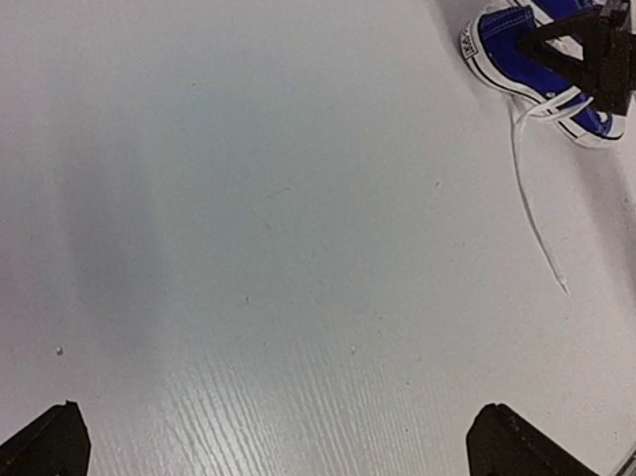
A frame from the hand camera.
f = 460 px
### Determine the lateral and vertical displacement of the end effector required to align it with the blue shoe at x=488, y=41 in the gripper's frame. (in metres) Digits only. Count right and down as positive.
(+0.180, -0.055)

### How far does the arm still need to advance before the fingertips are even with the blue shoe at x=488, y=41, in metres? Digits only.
0.333

